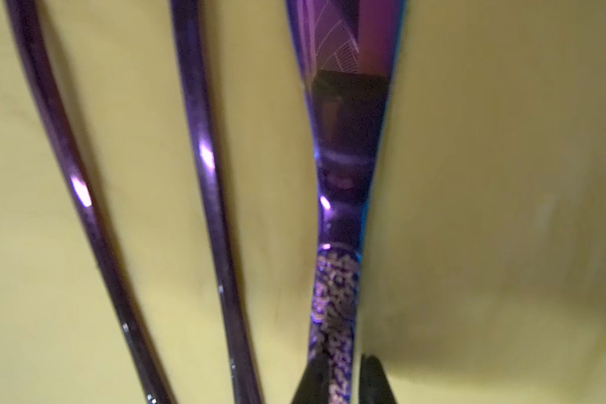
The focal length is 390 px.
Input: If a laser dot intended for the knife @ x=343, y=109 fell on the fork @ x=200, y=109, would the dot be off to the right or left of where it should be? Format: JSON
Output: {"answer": "left"}
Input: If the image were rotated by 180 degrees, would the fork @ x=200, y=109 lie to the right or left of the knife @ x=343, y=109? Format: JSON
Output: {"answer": "right"}
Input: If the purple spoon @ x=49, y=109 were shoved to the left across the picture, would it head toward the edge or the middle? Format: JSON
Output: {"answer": "the edge"}
